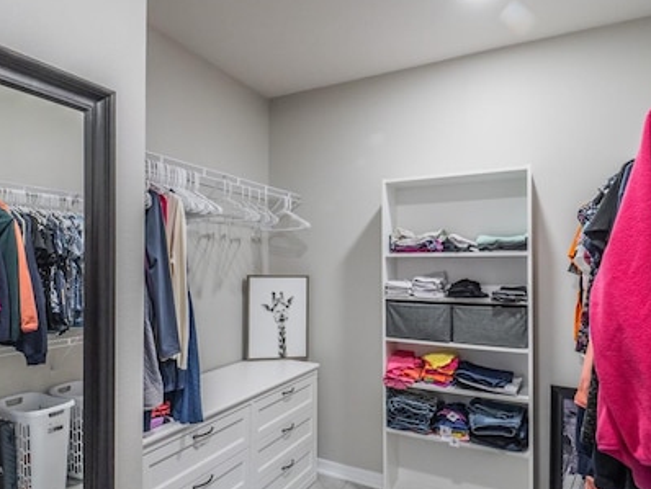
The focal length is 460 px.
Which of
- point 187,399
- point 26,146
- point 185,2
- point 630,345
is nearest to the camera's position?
point 630,345

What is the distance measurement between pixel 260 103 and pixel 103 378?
2.67 m

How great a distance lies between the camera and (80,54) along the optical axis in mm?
1387

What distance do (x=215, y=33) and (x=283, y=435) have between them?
7.73 feet

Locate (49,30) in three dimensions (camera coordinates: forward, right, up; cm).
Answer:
(130, -79, 61)

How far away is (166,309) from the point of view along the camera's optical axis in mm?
1746

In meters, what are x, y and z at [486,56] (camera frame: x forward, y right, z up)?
(3.02, 0.93, 1.10)

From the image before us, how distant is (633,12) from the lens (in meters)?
2.67

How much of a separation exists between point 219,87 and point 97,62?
5.63 feet

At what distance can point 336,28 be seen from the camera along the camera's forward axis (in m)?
2.65

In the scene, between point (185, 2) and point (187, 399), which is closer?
point (187, 399)

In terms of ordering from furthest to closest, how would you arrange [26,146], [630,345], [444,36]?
[444,36], [26,146], [630,345]

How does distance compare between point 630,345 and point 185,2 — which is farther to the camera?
point 185,2

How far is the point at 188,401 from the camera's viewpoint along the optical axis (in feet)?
6.19

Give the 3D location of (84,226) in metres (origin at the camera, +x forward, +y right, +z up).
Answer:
(1.32, -0.73, 0.05)

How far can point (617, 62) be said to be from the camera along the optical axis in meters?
2.76

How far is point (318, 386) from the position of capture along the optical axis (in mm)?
3295

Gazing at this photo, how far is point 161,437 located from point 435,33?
2507 millimetres

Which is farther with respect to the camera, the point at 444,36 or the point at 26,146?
the point at 444,36

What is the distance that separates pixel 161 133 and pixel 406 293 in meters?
1.70

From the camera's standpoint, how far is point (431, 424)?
2.70 meters

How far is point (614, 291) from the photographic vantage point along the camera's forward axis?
3.47 ft

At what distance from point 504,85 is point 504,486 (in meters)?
2.37
